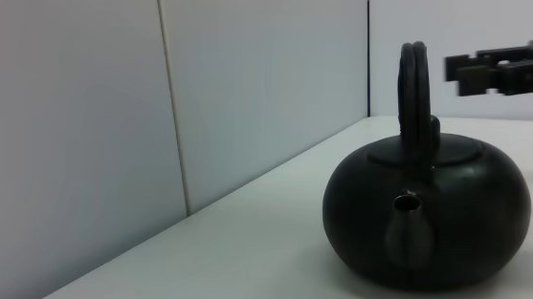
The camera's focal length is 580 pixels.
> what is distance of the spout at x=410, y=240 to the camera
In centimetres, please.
35.4
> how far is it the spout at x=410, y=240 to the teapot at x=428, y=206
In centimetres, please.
2.3
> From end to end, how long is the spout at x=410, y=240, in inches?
1.9
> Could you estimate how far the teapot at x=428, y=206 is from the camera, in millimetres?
355
